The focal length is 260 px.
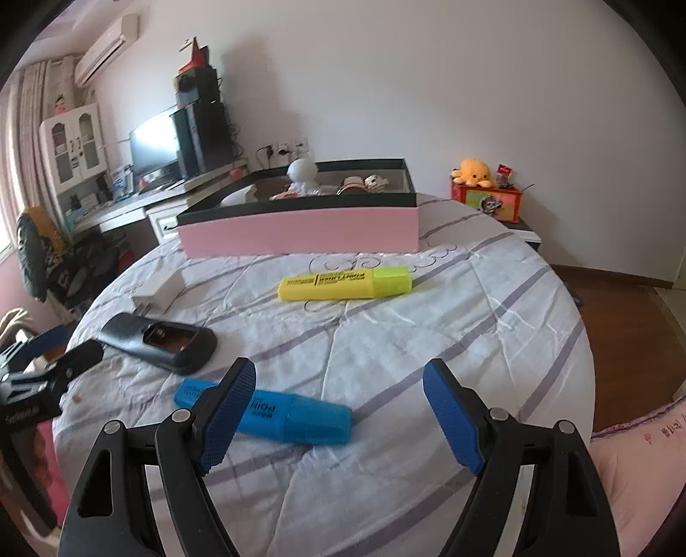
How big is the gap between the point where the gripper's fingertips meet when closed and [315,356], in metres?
0.03

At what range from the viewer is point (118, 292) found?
25.1cm

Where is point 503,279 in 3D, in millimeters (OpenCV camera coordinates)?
(141, -13, 192)

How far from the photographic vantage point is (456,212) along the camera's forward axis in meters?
0.31

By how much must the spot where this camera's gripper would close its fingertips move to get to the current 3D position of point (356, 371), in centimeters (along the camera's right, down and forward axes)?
(1.0, 0.7, 1.3)

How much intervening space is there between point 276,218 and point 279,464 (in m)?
0.22

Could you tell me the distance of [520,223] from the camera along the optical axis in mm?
1015

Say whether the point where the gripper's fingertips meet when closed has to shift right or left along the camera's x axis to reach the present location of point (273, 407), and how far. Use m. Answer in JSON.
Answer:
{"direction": "left", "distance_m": 0.032}

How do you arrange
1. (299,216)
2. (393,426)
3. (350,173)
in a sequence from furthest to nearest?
(350,173)
(299,216)
(393,426)

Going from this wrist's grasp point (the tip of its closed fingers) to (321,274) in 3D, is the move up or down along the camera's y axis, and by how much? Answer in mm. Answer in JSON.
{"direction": "up", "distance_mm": 52}

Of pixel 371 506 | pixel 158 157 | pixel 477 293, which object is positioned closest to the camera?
pixel 371 506

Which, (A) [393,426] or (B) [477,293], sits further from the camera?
(B) [477,293]

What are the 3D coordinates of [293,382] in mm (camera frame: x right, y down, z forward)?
(-25, 50, 142)

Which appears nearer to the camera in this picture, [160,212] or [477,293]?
[477,293]

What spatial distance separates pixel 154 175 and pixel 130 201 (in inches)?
18.15

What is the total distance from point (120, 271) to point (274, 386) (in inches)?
96.18

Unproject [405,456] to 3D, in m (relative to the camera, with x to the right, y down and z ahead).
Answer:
(0.030, 0.072, 0.098)

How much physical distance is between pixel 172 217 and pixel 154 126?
77.3cm

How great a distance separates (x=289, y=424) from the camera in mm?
107

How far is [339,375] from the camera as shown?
0.14 metres

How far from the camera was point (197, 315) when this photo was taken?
0.20 meters

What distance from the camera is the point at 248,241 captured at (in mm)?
271

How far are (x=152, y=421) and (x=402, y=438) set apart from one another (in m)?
0.14

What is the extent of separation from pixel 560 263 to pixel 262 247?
181.0cm

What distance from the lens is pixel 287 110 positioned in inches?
43.32

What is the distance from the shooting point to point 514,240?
0.25 meters

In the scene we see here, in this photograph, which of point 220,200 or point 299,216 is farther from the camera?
point 220,200
